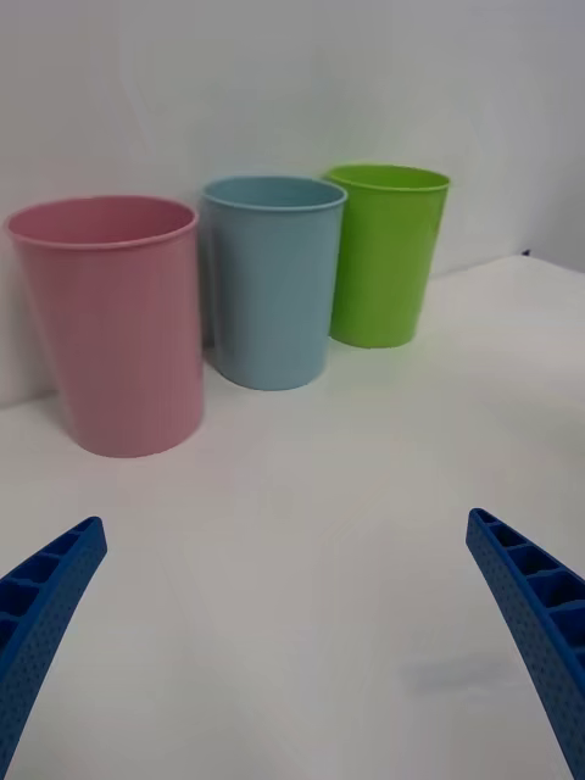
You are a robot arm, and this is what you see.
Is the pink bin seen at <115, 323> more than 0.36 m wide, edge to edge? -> no
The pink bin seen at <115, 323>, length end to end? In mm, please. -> 268 mm
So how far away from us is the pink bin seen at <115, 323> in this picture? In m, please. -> 0.406 m
